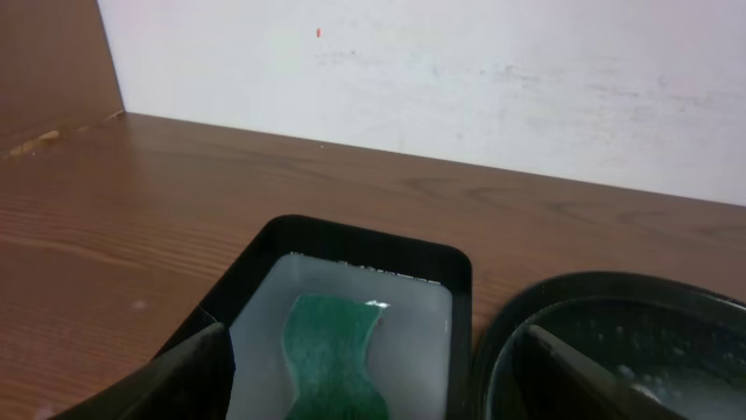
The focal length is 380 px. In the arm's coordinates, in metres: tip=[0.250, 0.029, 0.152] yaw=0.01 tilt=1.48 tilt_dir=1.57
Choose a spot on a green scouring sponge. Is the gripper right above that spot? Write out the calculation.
Green scouring sponge: at (330, 324)
Where the gripper would land: below the image
Gap right in the image ≈ -0.017 m
Gap up in the image ≈ 0.123 m
Image right, in the arm's axes = (cos(yaw), sin(yaw)) = (cos(0.01), sin(0.01)) = (1.000, 0.010)
Image up, in the arm's axes = (-sin(yaw), cos(yaw)) = (-0.010, 1.000)
Move = gap right · image right + gap up · image up = -0.017 · (1.000, 0.010) + 0.123 · (-0.010, 1.000) = (-0.018, 0.123) m
Goal = tip + move = (0.250, 0.029) + (-0.018, 0.123) = (0.232, 0.152) m
Length of the move = √((-0.018)² + 0.123²) = 0.124 m
Lined up (within 0.02 m)? 0.124 ≥ 0.02, so no
